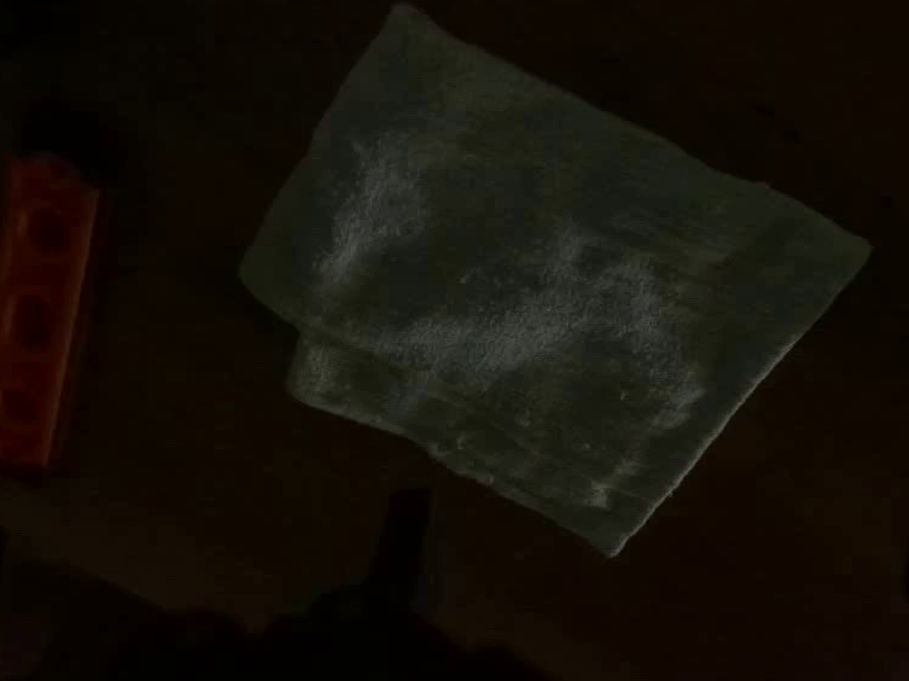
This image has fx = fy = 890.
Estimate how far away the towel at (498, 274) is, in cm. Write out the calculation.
Real size ~ 24.3 cm
Edges: (293, 172), (743, 398)
Size in pixels = sqrt((743 - 293)**2 + (398 - 172)**2) = 504 px
Depth = focal length * real size / size in pixels = 890 * 24.3 / 504 = 42.9 cm
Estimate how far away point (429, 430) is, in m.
0.478
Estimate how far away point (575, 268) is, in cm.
41.8
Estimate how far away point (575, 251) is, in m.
0.414
